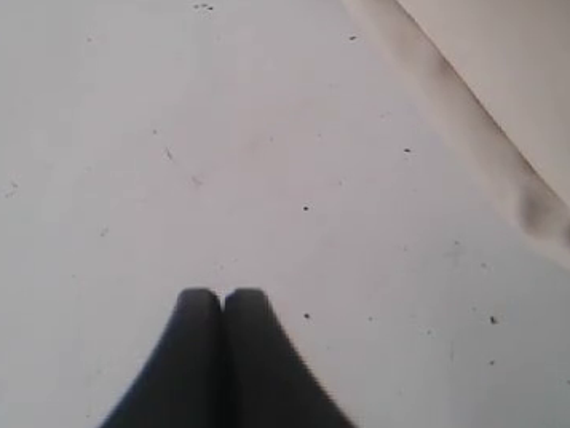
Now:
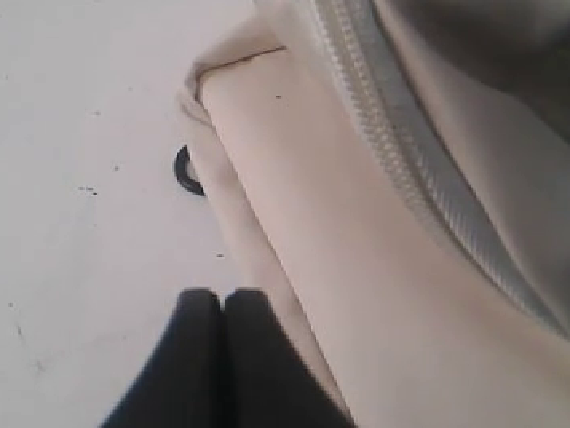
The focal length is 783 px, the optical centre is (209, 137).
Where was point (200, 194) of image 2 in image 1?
out of view
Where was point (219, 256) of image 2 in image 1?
[352, 38]
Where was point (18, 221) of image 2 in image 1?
[141, 52]
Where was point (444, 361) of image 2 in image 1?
out of view
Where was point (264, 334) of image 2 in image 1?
on the gripper
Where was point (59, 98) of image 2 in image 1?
out of view
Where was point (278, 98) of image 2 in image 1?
out of view
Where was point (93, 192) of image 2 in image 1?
[207, 6]
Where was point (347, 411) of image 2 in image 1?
[521, 159]
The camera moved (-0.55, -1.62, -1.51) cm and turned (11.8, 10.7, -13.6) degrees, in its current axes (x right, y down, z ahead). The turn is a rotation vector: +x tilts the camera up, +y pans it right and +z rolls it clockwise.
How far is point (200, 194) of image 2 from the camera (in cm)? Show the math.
Same point in image 1: out of view, so can't triangulate
Estimated depth: about 31.5 cm
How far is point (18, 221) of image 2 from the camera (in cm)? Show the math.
Same point in image 1: (141, 52)
Lens distortion: small
Corrected for the turn = (141, 52) rotated by (-11.8, -10.7, 13.6) degrees = (-6, 181)
Parallax in y = 181 - 221 = -40 px
Pixels from centre = 181 - 137 = 44 px
Depth = (focal length * move down - pixels from centre * move ahead) / parallax = (783 * (-1.62) - 44 * (-1.51)) / (-40) = (-1268.46 - (-66.44)) / (-40) = -1202.02 / (-40) = 30.1 cm
